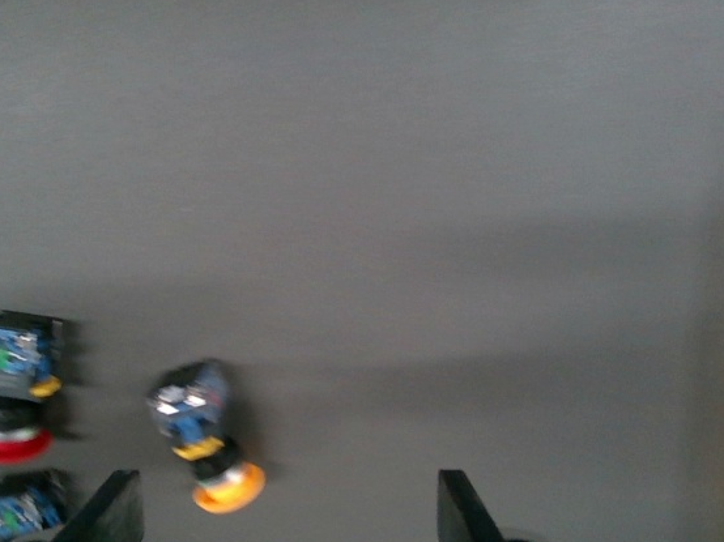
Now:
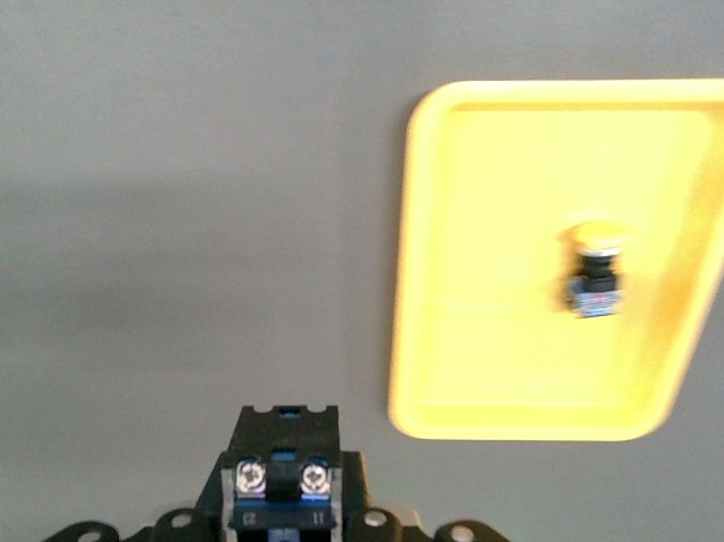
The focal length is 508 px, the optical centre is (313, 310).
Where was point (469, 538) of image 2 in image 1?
on the gripper
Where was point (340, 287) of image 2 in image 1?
[684, 420]
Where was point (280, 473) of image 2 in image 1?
moved
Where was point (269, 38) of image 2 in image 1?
[616, 61]
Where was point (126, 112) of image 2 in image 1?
[382, 192]
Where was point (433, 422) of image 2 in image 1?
out of view
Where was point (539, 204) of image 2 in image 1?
out of view
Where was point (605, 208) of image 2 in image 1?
out of view
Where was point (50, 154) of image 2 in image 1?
[255, 267]
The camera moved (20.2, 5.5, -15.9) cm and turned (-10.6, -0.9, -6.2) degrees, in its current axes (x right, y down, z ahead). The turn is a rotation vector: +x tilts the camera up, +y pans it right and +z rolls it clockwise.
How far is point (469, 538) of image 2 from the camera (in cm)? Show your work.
In image 1: it moves with the camera, so can't triangulate
Estimated depth: about 10.7 cm
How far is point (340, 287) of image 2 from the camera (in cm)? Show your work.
In image 1: (684, 420)
Lens distortion: small
Corrected for the turn = (684, 420) rotated by (10.6, 0.9, 6.2) degrees = (676, 364)
Parallax in x = 676 - 340 = 336 px
Pixels from centre = 676 - 313 = 363 px
Depth = (focal length * move right - pixels from centre * move ahead) / parallax = (508 * 20.2 - 363 * (-15.9)) / 336 = (10261.6 - (-5771.7)) / 336 = 16033.3 / 336 = 47.7 cm
